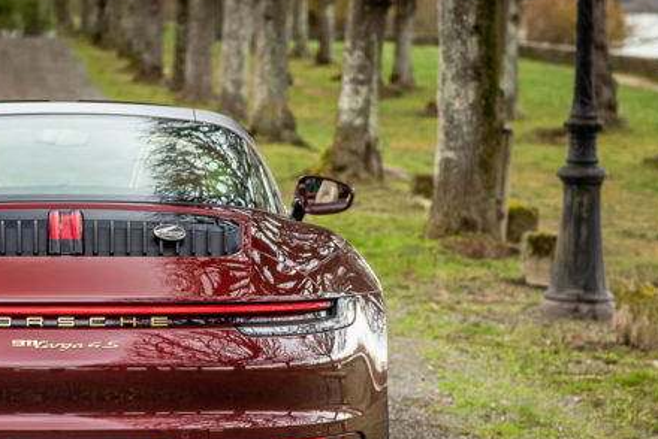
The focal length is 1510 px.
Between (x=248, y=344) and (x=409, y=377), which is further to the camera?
(x=409, y=377)

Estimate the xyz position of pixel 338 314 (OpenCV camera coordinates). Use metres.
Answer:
(0.03, 0.28, 4.48)

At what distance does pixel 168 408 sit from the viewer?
4160 mm

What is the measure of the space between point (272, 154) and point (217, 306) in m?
19.1

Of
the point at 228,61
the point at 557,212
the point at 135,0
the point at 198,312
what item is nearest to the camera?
the point at 198,312

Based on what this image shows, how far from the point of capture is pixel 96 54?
180 feet

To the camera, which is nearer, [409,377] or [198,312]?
[198,312]

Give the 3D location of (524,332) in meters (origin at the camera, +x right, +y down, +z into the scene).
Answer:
(1.27, 0.74, 10.01)

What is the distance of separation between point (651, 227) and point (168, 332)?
50.9 ft

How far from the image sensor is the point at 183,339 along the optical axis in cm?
420

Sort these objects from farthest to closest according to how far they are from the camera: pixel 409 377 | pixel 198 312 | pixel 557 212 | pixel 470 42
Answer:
pixel 557 212 → pixel 470 42 → pixel 409 377 → pixel 198 312

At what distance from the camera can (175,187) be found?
5.17 meters

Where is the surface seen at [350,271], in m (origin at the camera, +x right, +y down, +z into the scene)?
(0.07, 0.16, 4.74)

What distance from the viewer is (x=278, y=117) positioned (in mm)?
25901

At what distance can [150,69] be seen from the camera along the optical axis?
134 feet

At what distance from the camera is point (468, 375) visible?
27.5 ft

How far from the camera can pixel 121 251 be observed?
14.5ft

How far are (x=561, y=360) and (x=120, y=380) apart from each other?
5.25 meters

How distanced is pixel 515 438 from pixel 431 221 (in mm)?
8290

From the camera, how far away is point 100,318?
164 inches

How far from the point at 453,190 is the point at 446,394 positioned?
725cm

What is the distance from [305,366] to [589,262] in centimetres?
661

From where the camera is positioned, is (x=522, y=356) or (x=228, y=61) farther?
(x=228, y=61)
